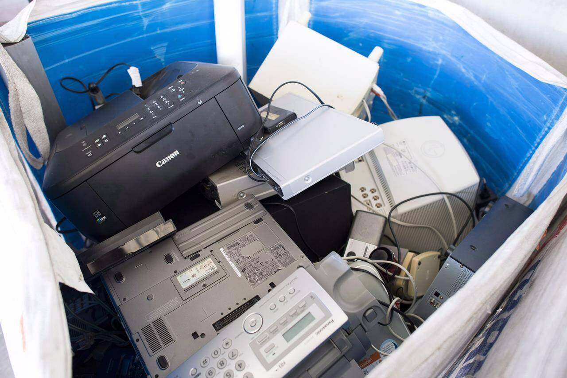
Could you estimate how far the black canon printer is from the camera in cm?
82.3 cm
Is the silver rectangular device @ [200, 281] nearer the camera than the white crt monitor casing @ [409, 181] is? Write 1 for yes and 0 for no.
1
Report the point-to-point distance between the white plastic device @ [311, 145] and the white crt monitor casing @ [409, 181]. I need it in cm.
27.1 cm
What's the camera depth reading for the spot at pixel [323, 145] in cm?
87.7 cm
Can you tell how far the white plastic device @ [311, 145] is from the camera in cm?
88.2 cm
